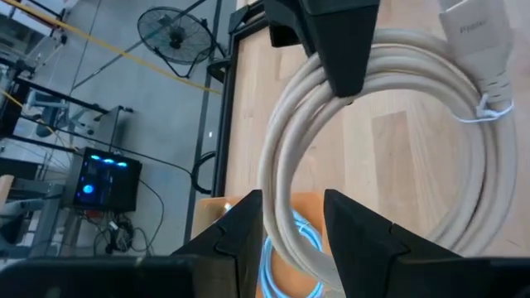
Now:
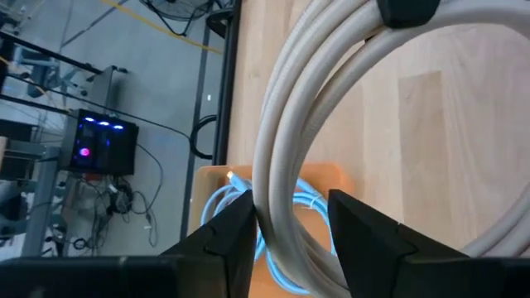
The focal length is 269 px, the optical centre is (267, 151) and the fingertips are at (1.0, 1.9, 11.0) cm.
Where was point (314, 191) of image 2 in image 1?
[302, 219]
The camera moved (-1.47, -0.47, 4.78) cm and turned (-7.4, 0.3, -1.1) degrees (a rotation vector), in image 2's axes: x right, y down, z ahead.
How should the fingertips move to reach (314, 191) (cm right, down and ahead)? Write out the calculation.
Match in image 1: (302, 219)
Lens distortion: small
With the camera's turn undone = (302, 219) rotated by (7.4, -0.3, 1.1) degrees = (299, 184)
Shift in x = 299 - 314 = -15 px
Pixels from centre = 299 - 267 = 32 px
Depth = (focal length * move right - pixels from centre * move ahead) / shift = (269 * (-1.47) - 32 * 4.78) / (-15) = (-395.43 - 152.96) / (-15) = -548.39 / (-15) = 36.6 cm
Right of the camera = (x - centre x) * depth / focal length = (314 - 267) * 36.6 / 269 = 6.4 cm
Down from the camera = (y - centre y) * depth / focal length = (191 - 151) * 36.6 / 269 = 5.4 cm
Offset = (right, down, depth) - fingertips = (6.4, 5.4, 36.6) - (1.0, 1.9, 11.0) = (5.4, 3.5, 25.6) cm
Between the fingers? no
